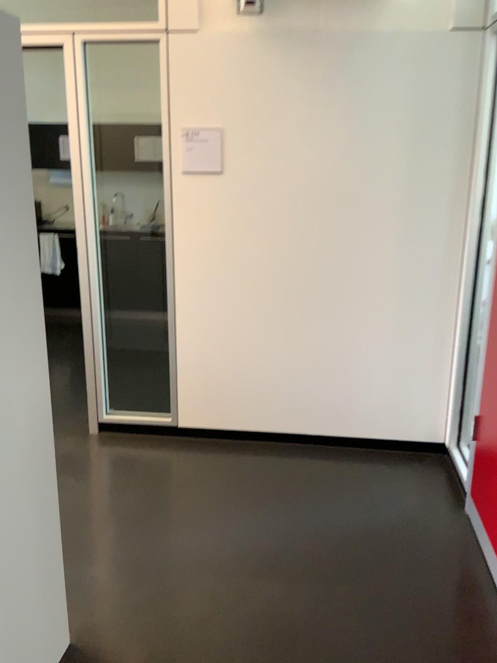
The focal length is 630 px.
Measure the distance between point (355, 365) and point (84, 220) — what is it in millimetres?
1658

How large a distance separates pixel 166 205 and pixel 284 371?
3.60ft

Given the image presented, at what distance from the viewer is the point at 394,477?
3.22m

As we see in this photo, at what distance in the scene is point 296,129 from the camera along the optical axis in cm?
313

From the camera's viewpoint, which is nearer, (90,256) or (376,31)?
(376,31)

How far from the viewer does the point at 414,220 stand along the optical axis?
125 inches

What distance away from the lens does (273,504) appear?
2.98 meters

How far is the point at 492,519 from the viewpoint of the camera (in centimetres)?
235

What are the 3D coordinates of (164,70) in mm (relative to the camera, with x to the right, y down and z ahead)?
(-421, -1302, 3127)

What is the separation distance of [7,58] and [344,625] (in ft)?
6.64

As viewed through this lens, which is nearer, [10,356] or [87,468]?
[10,356]

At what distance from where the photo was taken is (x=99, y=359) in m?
3.58

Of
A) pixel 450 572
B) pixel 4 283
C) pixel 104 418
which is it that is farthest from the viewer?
pixel 104 418

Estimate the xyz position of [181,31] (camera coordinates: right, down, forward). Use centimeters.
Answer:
(-33, -147, 308)

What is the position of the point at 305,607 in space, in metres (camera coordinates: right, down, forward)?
(0.21, 1.00, 2.27)

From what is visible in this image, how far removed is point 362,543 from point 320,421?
0.95m

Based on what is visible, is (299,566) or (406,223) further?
(406,223)

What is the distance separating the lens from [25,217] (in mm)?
1608

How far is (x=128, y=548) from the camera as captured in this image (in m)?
2.62

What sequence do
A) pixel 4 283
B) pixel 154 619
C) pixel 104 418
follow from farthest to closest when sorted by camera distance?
pixel 104 418
pixel 154 619
pixel 4 283

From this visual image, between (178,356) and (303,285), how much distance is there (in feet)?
2.63

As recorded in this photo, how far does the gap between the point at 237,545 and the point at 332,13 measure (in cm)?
248

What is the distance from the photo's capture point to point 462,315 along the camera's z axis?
3239mm
